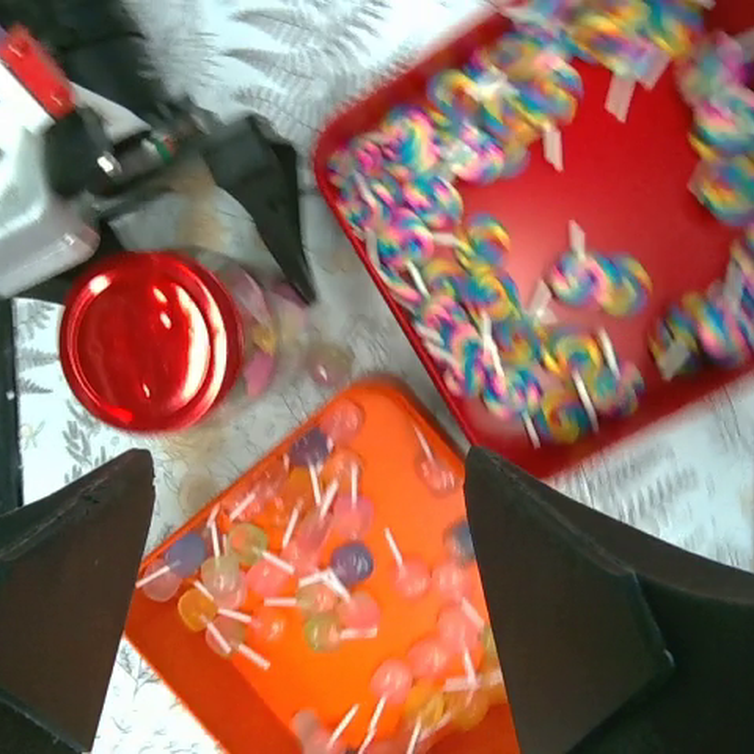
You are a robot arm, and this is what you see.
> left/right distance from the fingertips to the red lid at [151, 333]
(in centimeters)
For the red lid at [151, 333]: 5.3 centimetres left.
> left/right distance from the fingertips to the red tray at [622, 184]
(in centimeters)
For the red tray at [622, 184]: 14.7 centimetres right.
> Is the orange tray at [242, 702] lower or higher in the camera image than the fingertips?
The orange tray at [242, 702] is lower in the camera image.
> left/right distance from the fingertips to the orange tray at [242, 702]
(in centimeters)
For the orange tray at [242, 702]: 3.9 centimetres left.
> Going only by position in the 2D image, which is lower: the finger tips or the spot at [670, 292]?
In the 2D image, the finger tips appear lower than the spot at [670, 292].
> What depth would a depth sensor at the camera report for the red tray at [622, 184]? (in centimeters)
Depth: 29.1 centimetres.
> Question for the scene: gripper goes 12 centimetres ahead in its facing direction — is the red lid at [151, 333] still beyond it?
no
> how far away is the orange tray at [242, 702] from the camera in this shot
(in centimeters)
That's 34.1 centimetres.
